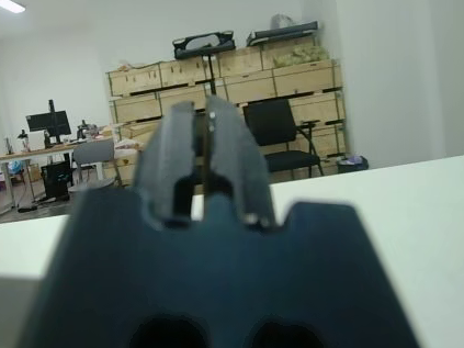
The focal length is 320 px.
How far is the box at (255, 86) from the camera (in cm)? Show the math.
Physical span ~ 49.2 cm
Opposite edges: (227, 91), (273, 83)
Apparent span = sqrt((273 - 227)**2 + (91 - 83)**2) = 47 px
Distance from the camera = focal length * physical span / apparent span = 320 * 49.2 / 47 = 335.0 cm
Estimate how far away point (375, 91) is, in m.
2.920
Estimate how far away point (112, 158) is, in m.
3.122
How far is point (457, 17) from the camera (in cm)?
275.9
